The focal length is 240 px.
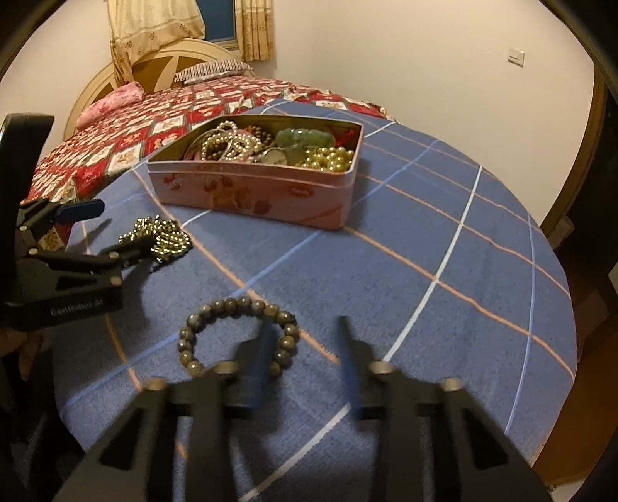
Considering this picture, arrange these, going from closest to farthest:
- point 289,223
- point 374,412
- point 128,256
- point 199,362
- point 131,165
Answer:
point 374,412 < point 199,362 < point 128,256 < point 289,223 < point 131,165

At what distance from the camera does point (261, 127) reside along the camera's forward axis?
0.274 meters

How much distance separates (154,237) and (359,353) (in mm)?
167

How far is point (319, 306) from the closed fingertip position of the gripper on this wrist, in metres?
0.017

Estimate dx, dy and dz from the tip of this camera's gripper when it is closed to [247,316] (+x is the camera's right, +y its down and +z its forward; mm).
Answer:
(-32, -6, 3)

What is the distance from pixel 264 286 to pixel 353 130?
215 millimetres

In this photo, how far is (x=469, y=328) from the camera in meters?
0.122

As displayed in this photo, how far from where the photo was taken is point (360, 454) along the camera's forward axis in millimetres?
78

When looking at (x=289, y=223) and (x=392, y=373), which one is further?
(x=289, y=223)

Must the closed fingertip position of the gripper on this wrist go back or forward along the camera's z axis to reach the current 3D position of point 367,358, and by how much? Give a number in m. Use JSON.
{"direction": "back", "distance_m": 0.041}

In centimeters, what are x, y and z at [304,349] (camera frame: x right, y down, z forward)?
(0.1, 4.6, 12.0)

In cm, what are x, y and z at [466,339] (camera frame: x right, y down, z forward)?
(10.4, 4.8, 11.7)

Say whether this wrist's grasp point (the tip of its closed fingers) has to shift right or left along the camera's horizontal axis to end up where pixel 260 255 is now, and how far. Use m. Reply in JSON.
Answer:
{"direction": "left", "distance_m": 0.030}

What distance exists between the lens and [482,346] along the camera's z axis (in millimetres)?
112

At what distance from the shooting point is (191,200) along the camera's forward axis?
0.198m

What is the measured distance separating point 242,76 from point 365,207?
1.849 m

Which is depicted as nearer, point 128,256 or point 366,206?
point 128,256

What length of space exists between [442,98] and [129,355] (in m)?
1.619

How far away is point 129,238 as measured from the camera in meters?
0.167

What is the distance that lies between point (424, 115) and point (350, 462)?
5.452 feet

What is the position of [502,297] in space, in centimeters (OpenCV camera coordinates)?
(15.7, 2.7, 13.3)

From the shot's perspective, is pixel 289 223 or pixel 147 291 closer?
pixel 147 291

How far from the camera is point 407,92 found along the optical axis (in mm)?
1146

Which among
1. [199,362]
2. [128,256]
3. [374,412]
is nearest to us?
[374,412]

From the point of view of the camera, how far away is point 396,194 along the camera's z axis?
0.725 ft

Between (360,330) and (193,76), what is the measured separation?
6.930 ft

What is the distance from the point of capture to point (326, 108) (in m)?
0.391
